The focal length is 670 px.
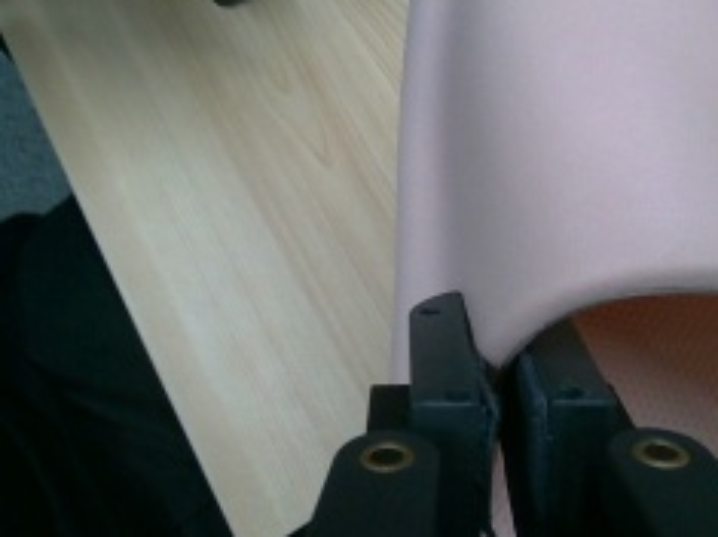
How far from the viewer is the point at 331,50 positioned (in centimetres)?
36.1

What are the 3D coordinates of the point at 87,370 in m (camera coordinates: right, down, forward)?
(-0.160, 0.061, 0.410)

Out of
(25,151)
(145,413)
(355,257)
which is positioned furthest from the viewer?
(25,151)

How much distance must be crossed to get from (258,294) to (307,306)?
26 millimetres

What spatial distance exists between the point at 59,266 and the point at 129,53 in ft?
0.47

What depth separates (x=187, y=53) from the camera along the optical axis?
38.2 cm

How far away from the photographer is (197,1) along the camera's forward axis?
0.39m

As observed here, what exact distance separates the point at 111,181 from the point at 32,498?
0.17m

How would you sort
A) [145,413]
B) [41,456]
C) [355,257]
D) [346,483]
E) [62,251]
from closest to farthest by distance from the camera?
[346,483], [355,257], [41,456], [145,413], [62,251]

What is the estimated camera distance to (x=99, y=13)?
0.40 m

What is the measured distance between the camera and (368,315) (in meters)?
0.32

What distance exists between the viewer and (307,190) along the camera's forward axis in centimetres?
34.2

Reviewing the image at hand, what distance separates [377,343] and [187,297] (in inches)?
3.96

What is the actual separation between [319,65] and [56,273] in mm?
216

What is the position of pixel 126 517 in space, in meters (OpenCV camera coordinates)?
(-0.122, 0.132, 0.358)

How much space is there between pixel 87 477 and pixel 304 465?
5.35 inches

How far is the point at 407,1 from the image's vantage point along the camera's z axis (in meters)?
0.36

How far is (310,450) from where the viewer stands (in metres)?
0.31

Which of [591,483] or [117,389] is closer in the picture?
[591,483]

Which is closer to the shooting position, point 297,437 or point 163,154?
point 297,437

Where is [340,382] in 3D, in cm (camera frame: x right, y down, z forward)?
(-0.8, 5.4, 31.2)

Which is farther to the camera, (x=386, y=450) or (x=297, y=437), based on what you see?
(x=297, y=437)

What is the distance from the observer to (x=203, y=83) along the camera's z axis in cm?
37.4
